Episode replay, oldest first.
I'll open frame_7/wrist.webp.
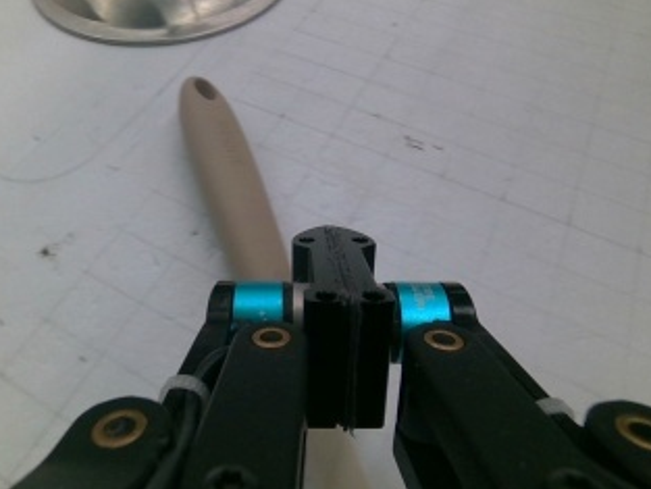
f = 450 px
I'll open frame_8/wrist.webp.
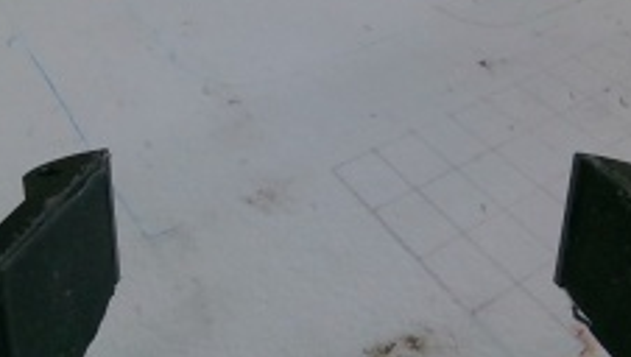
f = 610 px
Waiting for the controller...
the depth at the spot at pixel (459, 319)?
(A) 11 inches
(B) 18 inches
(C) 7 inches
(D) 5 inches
C
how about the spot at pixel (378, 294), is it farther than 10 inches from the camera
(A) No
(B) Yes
A
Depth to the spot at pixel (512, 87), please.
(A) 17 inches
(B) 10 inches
B
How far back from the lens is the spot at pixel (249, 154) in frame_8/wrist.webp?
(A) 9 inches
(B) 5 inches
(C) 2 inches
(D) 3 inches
A
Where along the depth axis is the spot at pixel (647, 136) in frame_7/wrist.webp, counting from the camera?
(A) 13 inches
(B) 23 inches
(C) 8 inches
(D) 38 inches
C
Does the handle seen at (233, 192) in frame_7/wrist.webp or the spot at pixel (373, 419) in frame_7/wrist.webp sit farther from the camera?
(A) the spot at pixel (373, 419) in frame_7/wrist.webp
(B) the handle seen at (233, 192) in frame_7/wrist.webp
B
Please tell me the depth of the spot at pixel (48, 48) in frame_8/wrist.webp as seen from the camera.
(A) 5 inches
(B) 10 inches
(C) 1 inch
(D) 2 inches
B
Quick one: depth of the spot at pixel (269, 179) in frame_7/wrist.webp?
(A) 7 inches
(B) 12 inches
A
